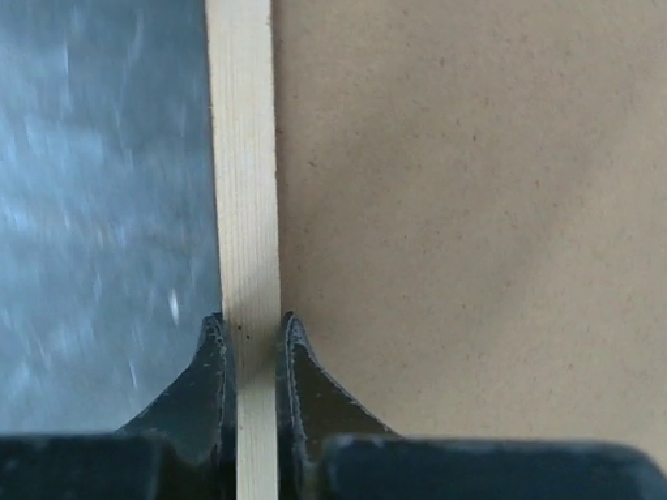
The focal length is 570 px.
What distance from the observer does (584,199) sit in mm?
172

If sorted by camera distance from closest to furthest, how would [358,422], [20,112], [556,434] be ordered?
[358,422]
[20,112]
[556,434]

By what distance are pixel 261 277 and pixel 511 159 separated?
0.256 feet

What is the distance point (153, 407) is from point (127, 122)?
8.5 cm

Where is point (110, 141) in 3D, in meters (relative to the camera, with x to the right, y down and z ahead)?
(-0.058, -0.028, 0.141)

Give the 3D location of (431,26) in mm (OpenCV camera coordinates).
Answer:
(25, -58, 151)

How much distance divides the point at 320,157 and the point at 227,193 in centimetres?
2.9

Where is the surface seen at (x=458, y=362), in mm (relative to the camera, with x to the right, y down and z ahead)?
(37, 34, 173)

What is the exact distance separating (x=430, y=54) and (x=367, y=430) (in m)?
0.11

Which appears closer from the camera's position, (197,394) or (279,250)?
(197,394)

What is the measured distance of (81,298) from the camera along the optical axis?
146mm

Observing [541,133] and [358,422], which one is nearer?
[358,422]

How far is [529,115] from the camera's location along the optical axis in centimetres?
16.3

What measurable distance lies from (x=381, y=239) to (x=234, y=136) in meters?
0.05

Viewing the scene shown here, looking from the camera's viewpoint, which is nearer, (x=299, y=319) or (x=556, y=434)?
(x=299, y=319)

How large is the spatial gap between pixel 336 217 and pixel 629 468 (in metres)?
0.12

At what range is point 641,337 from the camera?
7.36 inches

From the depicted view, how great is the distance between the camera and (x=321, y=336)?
6.31 inches

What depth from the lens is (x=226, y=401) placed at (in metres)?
0.09

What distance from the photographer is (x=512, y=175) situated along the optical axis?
0.541 feet

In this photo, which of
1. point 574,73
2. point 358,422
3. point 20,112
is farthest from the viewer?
point 574,73

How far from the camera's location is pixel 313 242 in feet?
0.51

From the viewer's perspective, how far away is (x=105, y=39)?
0.14m
